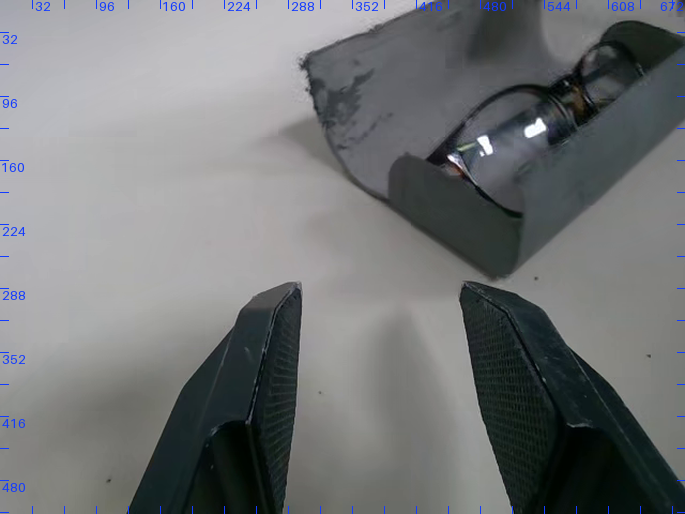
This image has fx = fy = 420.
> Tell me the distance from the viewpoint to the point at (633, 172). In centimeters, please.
About 17.2 centimetres.
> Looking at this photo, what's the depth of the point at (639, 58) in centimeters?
Its depth is about 18.3 centimetres.
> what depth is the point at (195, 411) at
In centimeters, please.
Somewhere near 6.2 centimetres.
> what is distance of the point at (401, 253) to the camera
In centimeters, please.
15.4 centimetres or so.
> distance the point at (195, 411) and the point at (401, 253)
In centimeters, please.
About 10.5 centimetres.
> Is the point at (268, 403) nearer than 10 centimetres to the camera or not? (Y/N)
Y
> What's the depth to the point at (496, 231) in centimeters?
I'd say 13.2 centimetres.
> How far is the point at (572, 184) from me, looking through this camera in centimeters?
13.7 centimetres, roughly.
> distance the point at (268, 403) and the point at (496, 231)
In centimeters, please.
Around 9.4 centimetres, point to point.
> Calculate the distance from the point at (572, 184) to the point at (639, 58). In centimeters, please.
About 9.6 centimetres.
